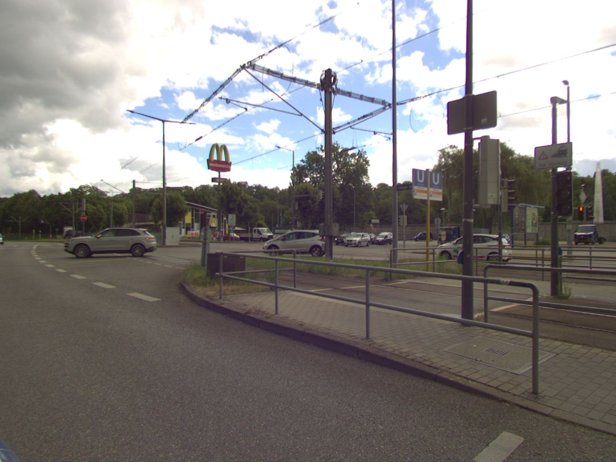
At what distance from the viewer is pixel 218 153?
6538 cm

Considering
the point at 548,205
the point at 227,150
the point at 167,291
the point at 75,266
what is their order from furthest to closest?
1. the point at 227,150
2. the point at 548,205
3. the point at 75,266
4. the point at 167,291

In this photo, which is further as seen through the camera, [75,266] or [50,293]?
[75,266]

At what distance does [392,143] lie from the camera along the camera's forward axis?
14016mm

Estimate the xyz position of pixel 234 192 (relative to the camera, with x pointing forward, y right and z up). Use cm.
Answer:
(6166, -1092, 561)

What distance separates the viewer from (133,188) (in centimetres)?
4866

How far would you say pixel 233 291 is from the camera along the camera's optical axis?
365 inches

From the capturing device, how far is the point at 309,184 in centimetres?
7030

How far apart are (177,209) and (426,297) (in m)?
75.3

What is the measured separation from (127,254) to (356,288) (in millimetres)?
18160

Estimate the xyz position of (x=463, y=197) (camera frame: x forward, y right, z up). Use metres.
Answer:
(5.74, 2.17, 0.45)

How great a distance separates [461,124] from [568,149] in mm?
3916

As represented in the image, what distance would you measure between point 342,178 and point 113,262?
5120 cm

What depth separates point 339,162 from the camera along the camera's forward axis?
68.9m

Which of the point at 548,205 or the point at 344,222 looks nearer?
the point at 548,205

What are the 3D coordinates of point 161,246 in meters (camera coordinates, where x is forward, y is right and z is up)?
(24.70, -8.71, -0.87)

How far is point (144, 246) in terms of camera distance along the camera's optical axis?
24.4 meters

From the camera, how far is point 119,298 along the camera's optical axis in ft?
31.1

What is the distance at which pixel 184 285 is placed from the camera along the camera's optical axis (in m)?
10.3

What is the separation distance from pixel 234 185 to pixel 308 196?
36.6 feet

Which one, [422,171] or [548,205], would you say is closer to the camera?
[422,171]

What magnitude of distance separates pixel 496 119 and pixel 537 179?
53.8m

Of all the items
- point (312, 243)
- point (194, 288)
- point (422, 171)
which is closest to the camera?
point (194, 288)
